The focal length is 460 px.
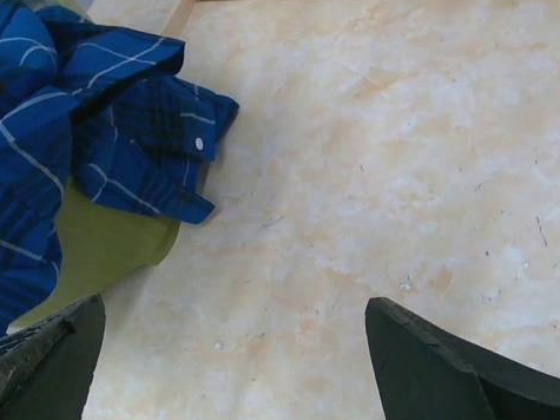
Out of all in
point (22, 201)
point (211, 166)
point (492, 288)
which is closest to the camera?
point (22, 201)

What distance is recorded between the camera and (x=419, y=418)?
10.6cm

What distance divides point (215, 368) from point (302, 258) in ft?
0.410

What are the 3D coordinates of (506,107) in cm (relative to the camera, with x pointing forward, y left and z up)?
(39.8, -18.6, 8.3)

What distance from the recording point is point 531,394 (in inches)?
2.85

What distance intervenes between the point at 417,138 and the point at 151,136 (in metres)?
0.234

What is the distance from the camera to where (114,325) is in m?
0.468

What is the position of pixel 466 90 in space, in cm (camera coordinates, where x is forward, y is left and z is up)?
(42.0, -16.1, 10.4)

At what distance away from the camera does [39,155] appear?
27.1 centimetres

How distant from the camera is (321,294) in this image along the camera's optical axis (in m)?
0.390

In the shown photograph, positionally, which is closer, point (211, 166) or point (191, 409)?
point (191, 409)

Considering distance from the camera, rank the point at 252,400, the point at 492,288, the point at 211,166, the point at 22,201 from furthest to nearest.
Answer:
the point at 211,166 > the point at 252,400 > the point at 492,288 > the point at 22,201

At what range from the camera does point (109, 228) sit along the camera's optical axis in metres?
0.399

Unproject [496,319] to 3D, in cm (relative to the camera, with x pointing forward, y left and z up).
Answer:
(32.9, -15.2, -7.7)

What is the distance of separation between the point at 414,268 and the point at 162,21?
52.1cm

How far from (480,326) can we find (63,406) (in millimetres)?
298

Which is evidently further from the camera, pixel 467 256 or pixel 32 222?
pixel 467 256

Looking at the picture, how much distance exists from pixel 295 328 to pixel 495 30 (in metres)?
0.319

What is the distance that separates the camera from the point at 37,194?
0.916 ft

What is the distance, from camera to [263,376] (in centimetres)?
37.8

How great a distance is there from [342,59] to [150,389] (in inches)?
15.07

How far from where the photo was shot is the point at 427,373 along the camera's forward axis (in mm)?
102
